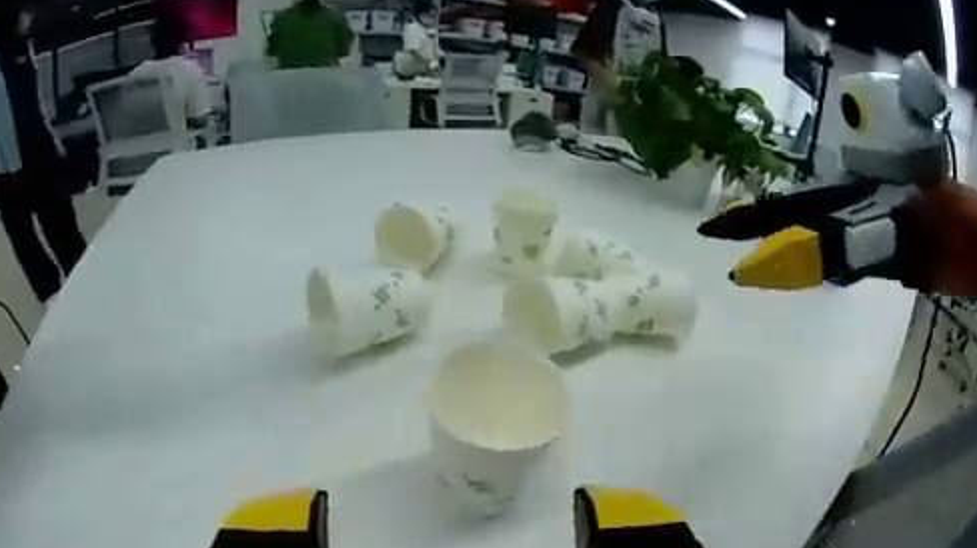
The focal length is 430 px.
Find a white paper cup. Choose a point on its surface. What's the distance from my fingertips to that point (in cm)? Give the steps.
Where the fingertips would meet: at (440, 459), depth ≈ 12.4 cm
White paper cup: at (361, 307), depth ≈ 30.2 cm
Ahead = object depth - fingertip depth = 30.2 - 12.4 = 17.8 cm
Right of the fingertips ≈ -6.0 cm
Down from the fingertips ≈ -4.3 cm
Distance = √(ahead² + right² + down²) = √(17.8² + (-6.0)² + (-4.3)²) = 19.3 cm
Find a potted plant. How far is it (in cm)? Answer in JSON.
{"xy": [693, 127], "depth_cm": 66.1}
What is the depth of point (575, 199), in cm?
71.8
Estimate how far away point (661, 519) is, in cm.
8.1
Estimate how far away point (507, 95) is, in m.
3.106
